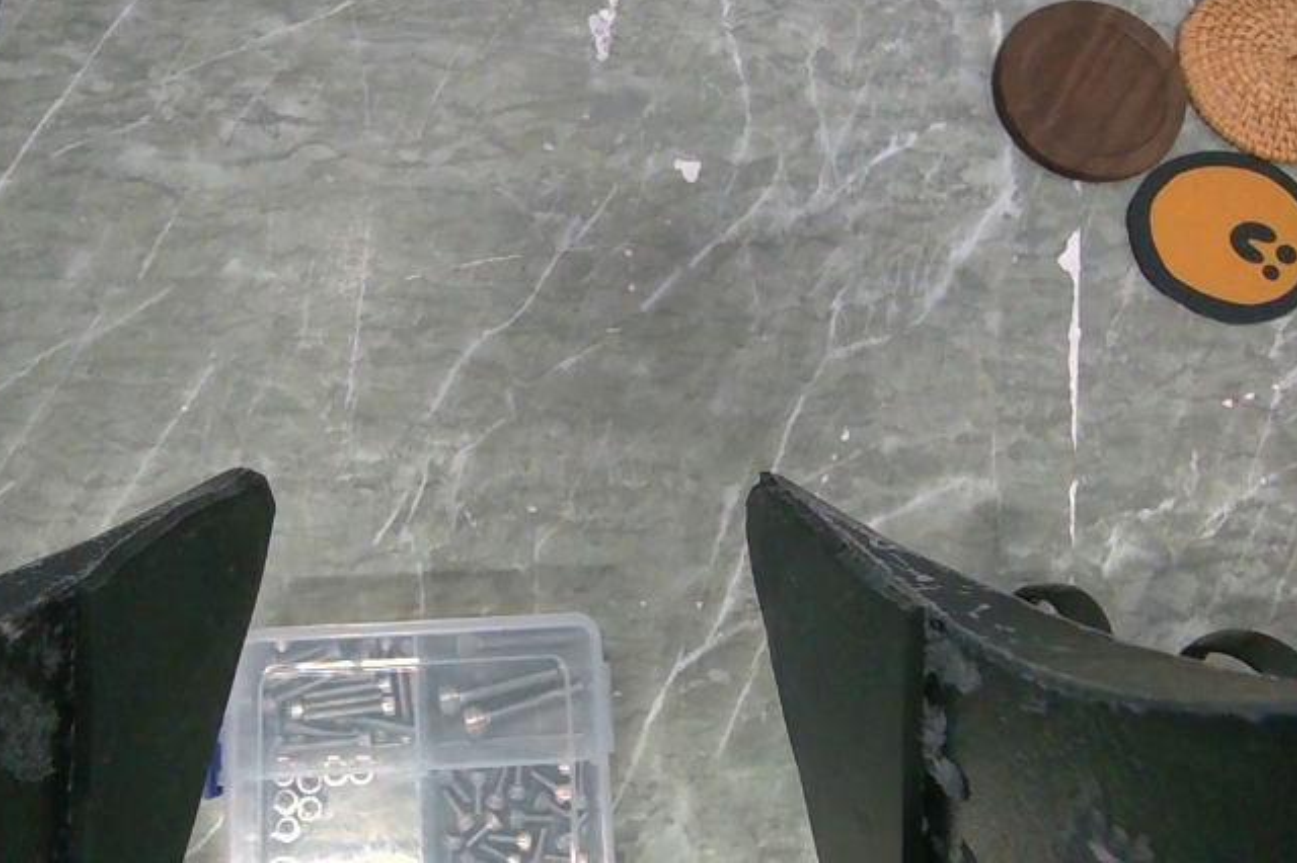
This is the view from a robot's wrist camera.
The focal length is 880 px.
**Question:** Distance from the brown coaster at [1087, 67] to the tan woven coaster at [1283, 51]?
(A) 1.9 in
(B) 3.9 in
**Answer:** B

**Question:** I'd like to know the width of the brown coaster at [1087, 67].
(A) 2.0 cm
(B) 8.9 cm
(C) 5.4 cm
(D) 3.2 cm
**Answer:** B

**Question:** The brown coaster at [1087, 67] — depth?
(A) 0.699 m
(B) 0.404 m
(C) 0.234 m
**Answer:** B

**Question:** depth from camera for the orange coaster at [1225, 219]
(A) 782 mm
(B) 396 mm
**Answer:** B

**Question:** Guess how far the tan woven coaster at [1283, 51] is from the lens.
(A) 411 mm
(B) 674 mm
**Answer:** A

